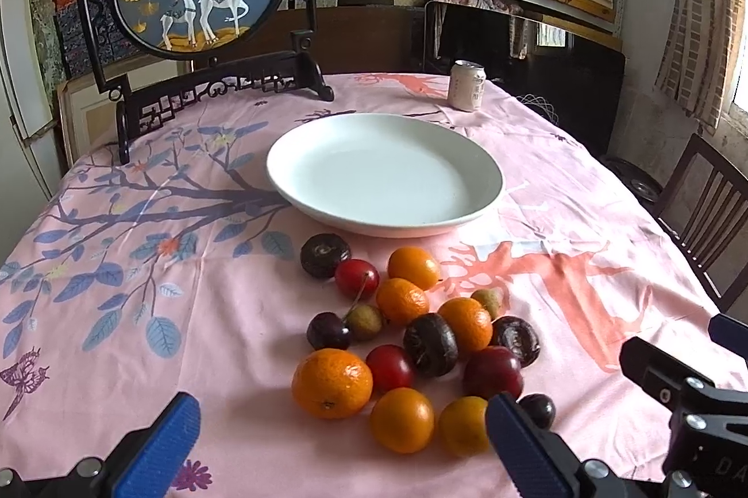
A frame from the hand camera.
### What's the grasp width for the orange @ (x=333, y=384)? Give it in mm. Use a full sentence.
The physical width of the orange @ (x=333, y=384) comes out to 44 mm.

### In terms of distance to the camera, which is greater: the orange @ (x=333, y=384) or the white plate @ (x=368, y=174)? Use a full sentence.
Of the orange @ (x=333, y=384) and the white plate @ (x=368, y=174), the more distant from the viewpoint is the white plate.

